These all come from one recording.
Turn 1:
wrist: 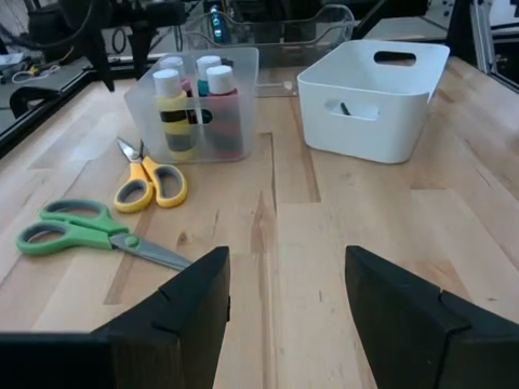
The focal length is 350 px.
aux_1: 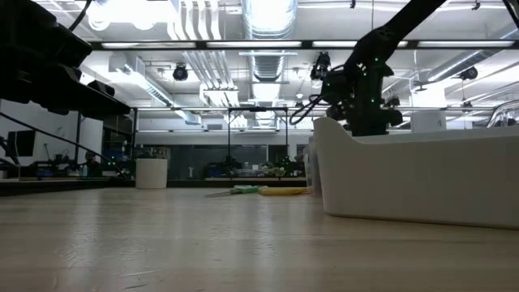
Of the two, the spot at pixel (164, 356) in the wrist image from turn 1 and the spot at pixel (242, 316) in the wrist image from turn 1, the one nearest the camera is the spot at pixel (164, 356) in the wrist image from turn 1.
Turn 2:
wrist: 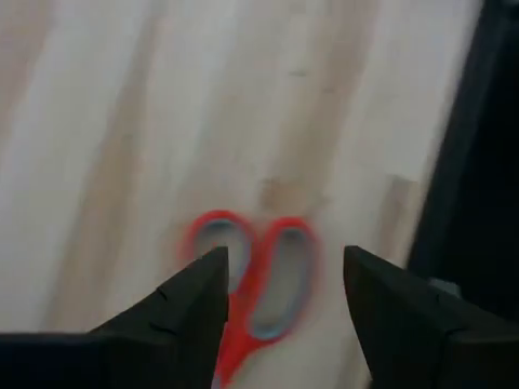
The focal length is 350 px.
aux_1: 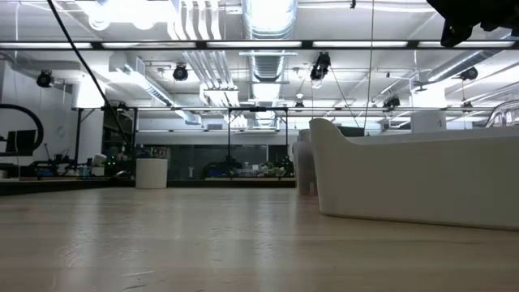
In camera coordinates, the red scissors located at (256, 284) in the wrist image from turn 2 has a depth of 8 inches.
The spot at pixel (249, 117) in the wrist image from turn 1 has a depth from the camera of 15 inches.
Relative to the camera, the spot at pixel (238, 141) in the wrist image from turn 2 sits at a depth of 8 inches.
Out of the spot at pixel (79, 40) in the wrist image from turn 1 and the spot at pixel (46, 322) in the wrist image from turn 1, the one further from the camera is the spot at pixel (79, 40) in the wrist image from turn 1.
